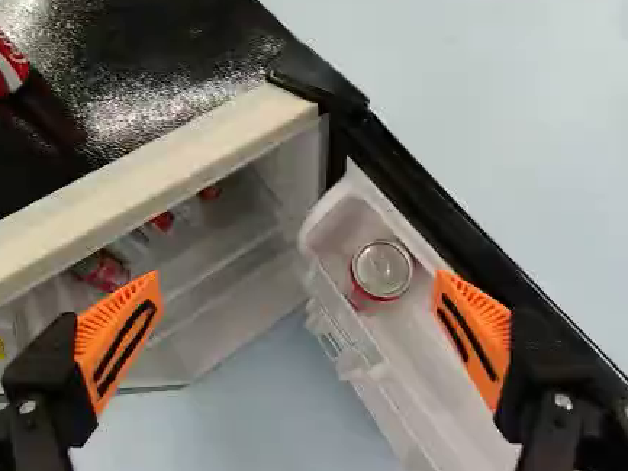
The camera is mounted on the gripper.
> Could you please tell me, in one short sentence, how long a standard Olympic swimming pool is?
A standard Olympic swimming pool is 50 metres long.
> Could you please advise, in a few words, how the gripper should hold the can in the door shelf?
Gently, by its sides, kept upright
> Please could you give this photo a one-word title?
Refreshments
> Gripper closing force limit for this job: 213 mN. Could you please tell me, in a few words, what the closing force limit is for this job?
213 mN
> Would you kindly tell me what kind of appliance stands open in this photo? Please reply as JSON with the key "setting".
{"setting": "small open refrigerator"}
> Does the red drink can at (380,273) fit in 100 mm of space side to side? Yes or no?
yes
